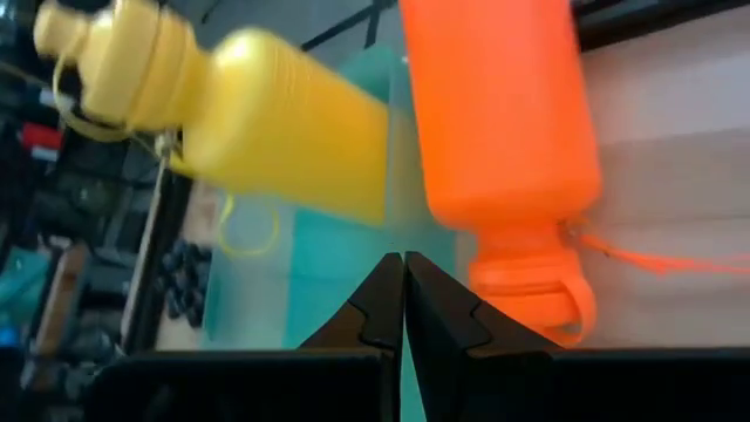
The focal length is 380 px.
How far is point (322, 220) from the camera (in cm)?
32.3
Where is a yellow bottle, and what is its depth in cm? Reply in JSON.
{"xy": [285, 128], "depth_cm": 15.2}
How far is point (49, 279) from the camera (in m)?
1.352
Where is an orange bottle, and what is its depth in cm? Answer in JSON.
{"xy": [504, 121], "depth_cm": 14.6}
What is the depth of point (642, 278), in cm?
16.0
